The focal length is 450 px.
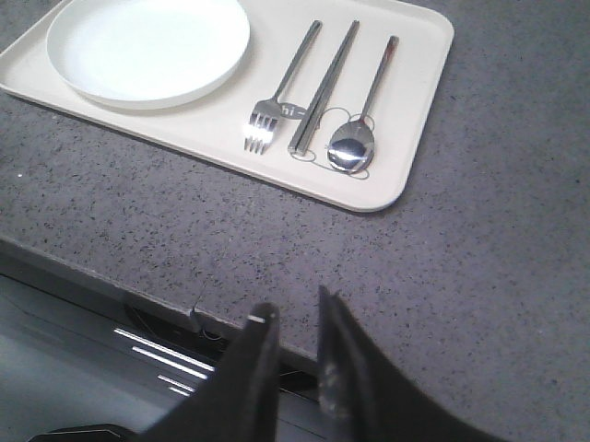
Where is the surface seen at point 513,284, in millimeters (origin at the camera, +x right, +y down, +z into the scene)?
(156, 52, 323)

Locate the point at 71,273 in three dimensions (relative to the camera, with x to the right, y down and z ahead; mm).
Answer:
(-157, 45, 325)

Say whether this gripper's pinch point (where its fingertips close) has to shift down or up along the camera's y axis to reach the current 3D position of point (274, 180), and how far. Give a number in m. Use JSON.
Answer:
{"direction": "up", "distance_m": 0.055}

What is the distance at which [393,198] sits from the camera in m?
0.343

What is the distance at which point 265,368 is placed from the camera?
0.269 feet

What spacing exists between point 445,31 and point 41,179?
40.0cm

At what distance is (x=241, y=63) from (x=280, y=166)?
0.128 m

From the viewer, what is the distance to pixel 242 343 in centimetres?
9.0

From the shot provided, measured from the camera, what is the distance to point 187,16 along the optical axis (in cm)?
46.6

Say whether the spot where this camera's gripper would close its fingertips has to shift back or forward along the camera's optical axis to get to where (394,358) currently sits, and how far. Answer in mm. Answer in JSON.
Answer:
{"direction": "forward", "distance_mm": 175}

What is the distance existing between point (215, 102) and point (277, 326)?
0.333 m

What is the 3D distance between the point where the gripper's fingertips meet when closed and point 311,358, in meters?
0.184

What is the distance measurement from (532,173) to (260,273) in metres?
0.239

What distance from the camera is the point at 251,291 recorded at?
0.313 m

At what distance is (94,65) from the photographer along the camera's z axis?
16.62 inches

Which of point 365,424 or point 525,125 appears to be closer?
point 365,424

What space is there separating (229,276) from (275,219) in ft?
0.189

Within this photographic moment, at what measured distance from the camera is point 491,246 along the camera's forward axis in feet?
1.110

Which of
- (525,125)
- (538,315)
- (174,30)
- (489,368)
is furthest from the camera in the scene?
(174,30)

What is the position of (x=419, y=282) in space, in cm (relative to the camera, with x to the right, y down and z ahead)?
(9.0, 5.1, 32.1)

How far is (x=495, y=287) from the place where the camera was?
32.0 centimetres

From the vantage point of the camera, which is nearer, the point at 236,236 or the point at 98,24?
the point at 236,236

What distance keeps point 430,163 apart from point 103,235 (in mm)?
264

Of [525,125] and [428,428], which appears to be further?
[525,125]

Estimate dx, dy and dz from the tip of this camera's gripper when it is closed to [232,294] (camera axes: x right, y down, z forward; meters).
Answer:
(-0.044, 0.026, 0.195)

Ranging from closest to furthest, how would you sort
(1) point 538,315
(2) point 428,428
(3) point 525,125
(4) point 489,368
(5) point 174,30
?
(2) point 428,428 < (4) point 489,368 < (1) point 538,315 < (3) point 525,125 < (5) point 174,30

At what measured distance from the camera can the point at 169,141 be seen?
14.46 inches
